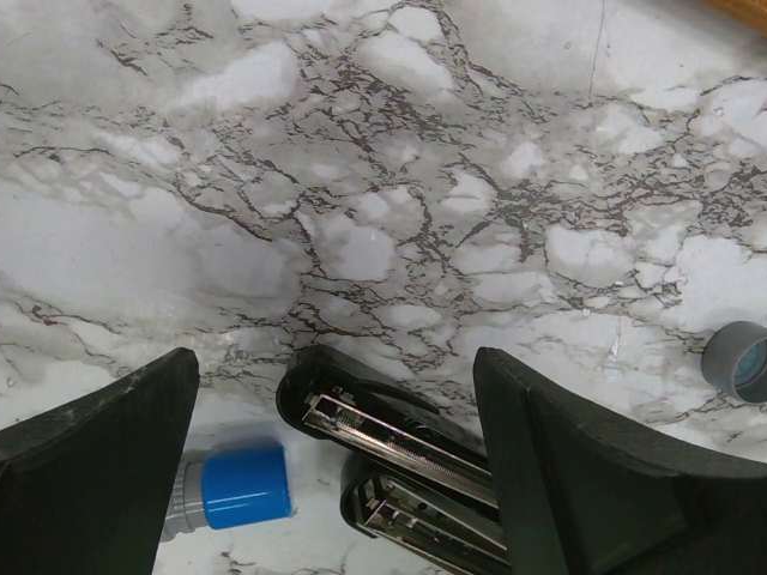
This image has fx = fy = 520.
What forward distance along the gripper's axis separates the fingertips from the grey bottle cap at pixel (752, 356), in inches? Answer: 1.7
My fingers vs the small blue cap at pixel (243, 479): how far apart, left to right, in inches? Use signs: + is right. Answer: -1.5
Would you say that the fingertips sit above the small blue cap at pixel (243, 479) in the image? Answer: yes
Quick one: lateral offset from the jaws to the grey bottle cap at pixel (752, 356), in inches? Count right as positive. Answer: 7.1
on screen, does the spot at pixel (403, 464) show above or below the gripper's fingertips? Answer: below
